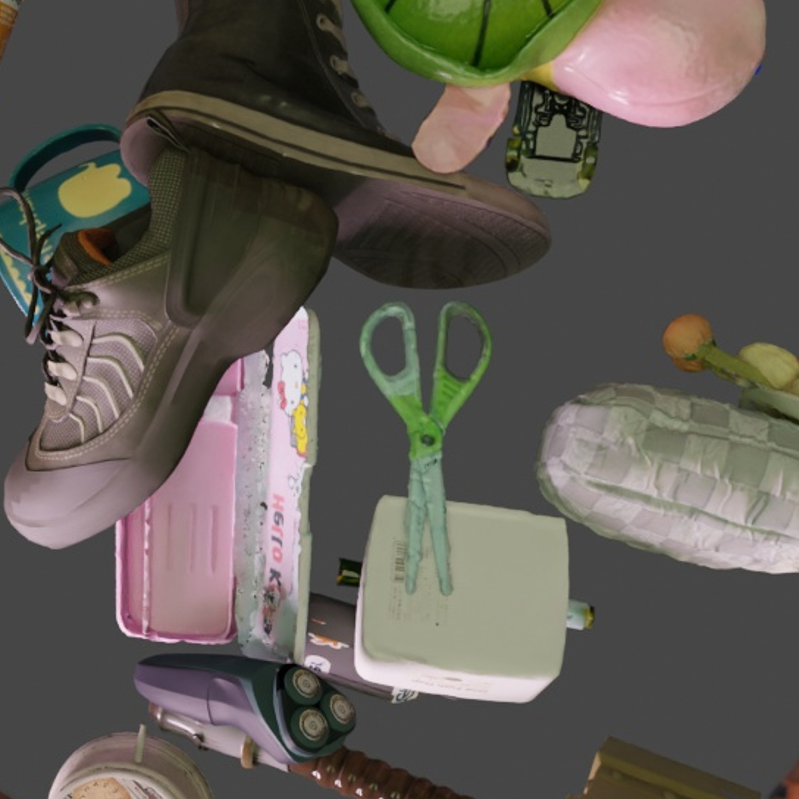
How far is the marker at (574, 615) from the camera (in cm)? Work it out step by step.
Edges: (337, 571), (594, 618)
Real span parallel to the image plane ≈ 14.9 cm
Apparent span = √((594 − 337)² + (618 − 571)²) = 261 px
Focal length ≈ 1350 px
Depth = focal length × real span ÷ apparent span = 1350 × 14.9 ÷ 261 = 77.1 cm
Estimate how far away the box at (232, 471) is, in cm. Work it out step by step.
Edges: (302, 308), (282, 662)
Real span parallel to the image plane ≈ 19.9 cm
Apparent span = √((302 − 282)² + (662 − 308)²) = 355 px
Depth = focal length × real span ÷ apparent span = 1350 × 19.9 ÷ 355 = 75.7 cm
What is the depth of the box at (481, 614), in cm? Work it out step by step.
Edges: (357, 599), (569, 599)
Real span parallel to the image plane ≈ 11.6 cm
Apparent span = 569 − 357 = 212 px
Depth = focal length × real span ÷ apparent span = 1350 × 11.6 ÷ 212 = 73.9 cm
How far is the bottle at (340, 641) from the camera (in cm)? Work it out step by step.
Edges: (301, 652), (427, 693)
Real span parallel to the image plane ≈ 7.5 cm
Apparent span = √((427 − 301)² + (693 − 652)²) = 133 px
Depth = focal length × real span ÷ apparent span = 1350 × 7.5 ÷ 133 = 76.1 cm
